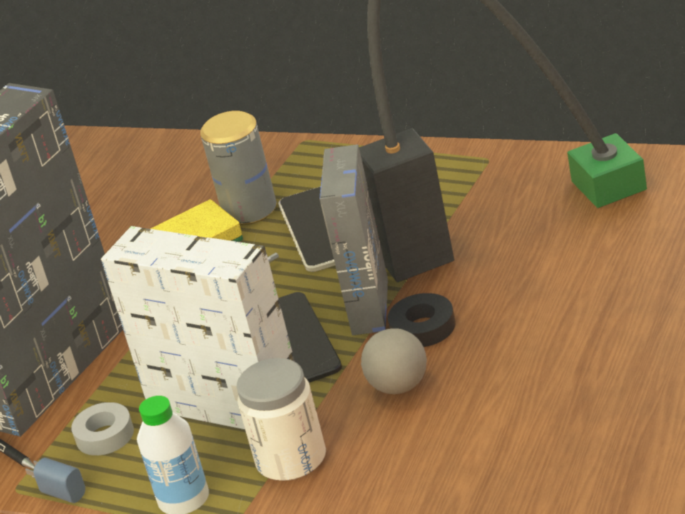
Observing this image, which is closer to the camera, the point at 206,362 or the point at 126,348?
the point at 206,362

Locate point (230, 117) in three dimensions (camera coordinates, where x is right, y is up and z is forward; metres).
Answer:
(-0.131, 0.162, 2.318)

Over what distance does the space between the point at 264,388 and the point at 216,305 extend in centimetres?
9.7

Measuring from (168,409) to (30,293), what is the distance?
26.0 centimetres

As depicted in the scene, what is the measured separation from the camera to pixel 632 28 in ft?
13.375

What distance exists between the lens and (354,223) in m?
2.050

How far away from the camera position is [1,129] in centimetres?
200.7

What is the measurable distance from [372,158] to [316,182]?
0.269 meters

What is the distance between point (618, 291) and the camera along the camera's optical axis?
211.0 centimetres

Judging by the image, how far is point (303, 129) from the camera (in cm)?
399.8

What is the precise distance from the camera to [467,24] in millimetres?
4221

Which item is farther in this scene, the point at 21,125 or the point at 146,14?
the point at 146,14

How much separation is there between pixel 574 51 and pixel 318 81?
0.532 m

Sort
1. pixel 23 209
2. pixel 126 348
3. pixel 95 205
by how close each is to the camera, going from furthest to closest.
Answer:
pixel 95 205 > pixel 126 348 > pixel 23 209

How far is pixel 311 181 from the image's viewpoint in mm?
2401

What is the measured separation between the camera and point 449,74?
4.065 m

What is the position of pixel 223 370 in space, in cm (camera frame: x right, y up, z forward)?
(-11.9, -11.3, 199.9)
